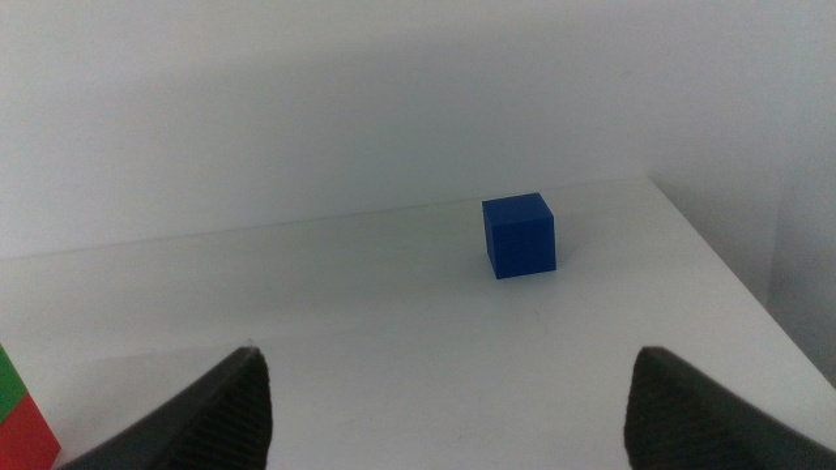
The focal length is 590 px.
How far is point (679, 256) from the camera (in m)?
0.496
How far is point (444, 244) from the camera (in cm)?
56.8
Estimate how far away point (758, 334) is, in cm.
39.9
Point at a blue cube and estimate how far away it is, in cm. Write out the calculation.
Pixel: (517, 216)
Opposite edges: (514, 196), (526, 273)
Size in pixels = √((526 - 514)² + (273 - 196)²) = 78 px
True size ≈ 6.6 cm
Distance = focal length · true size / size in pixels = 590 · 6.6 / 78 = 49.9 cm
